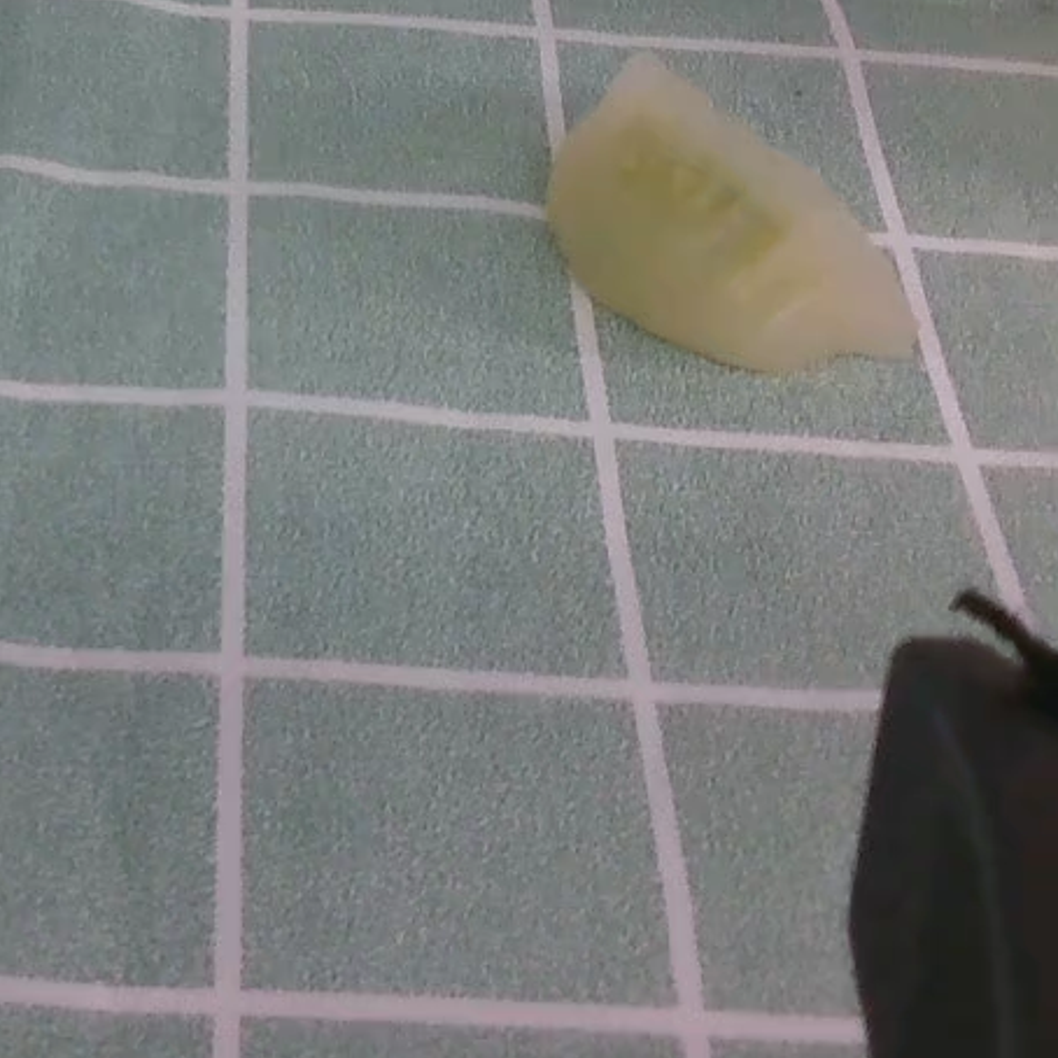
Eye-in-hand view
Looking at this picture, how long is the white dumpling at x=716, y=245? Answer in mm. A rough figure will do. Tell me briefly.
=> Along its longest axis, the white dumpling at x=716, y=245 measures 52mm.
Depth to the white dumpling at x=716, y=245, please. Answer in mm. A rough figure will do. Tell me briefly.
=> In camera coordinates, the white dumpling at x=716, y=245 has a depth of 291mm.
